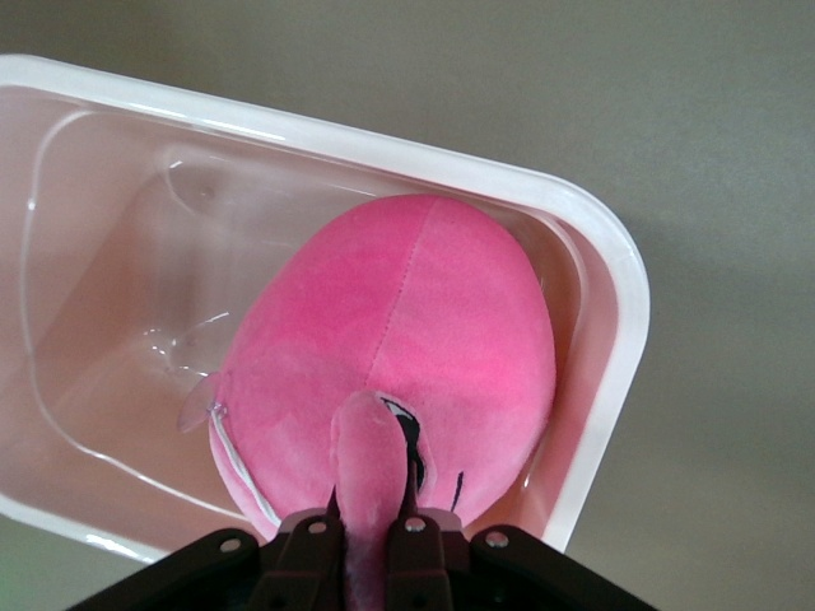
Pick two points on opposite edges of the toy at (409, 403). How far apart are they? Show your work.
Physical size ≈ 13.0 cm
Endpoints: (270, 283), (507, 488)
Size in the image = √((507 - 270)² + (488 - 283)²) = 313 px
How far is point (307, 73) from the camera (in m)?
0.322
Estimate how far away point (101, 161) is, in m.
0.290
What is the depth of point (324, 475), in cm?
15.7
